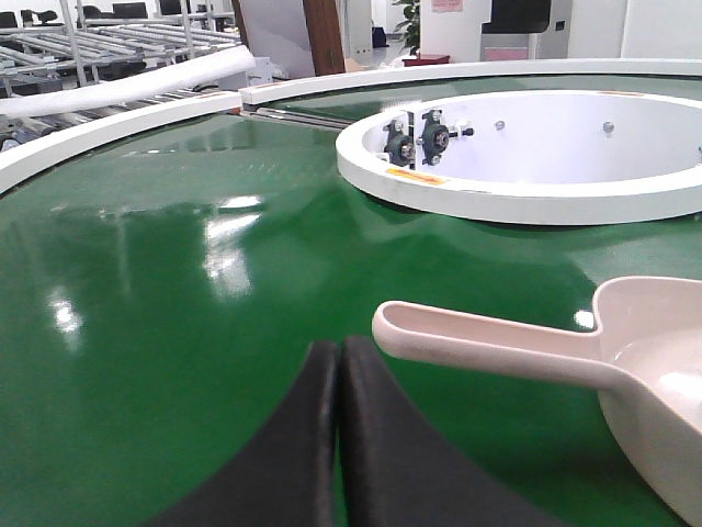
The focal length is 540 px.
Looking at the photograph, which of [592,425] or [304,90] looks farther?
[304,90]

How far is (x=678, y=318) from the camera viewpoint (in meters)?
0.377

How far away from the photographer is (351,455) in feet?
0.314

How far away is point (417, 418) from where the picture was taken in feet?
0.274

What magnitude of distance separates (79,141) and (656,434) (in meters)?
1.002

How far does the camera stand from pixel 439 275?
0.491 meters

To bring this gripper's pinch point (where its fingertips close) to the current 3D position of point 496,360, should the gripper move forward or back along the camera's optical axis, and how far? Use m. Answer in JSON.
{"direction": "forward", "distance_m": 0.129}

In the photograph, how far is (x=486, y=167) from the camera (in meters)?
1.105

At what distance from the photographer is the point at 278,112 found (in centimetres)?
127.1

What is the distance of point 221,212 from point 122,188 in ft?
0.688

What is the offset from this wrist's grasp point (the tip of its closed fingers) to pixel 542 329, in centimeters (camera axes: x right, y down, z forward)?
(10.3, 1.5, 15.1)

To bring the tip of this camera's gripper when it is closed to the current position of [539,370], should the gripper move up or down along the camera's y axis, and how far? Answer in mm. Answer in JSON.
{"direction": "down", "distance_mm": 31}

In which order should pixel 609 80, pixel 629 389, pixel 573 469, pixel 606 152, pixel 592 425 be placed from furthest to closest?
pixel 609 80, pixel 606 152, pixel 592 425, pixel 573 469, pixel 629 389

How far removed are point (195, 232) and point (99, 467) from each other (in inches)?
13.48

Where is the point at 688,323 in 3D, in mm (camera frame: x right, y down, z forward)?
(246, 59, 380)

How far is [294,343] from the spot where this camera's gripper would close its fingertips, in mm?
295

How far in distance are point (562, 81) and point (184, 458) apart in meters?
1.403

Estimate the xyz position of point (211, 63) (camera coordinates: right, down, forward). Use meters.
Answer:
(-0.402, -0.565, 1.736)

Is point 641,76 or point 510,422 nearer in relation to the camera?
point 510,422

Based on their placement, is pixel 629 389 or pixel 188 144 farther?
pixel 188 144

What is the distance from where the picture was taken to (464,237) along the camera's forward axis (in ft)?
1.833

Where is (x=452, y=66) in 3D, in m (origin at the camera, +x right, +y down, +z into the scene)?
(0.336, -0.502, 1.572)

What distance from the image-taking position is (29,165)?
87.6cm

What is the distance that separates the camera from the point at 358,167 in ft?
2.263

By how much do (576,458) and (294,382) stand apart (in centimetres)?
25.7

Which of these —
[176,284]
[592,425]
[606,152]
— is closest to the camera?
[592,425]

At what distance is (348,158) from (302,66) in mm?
1412
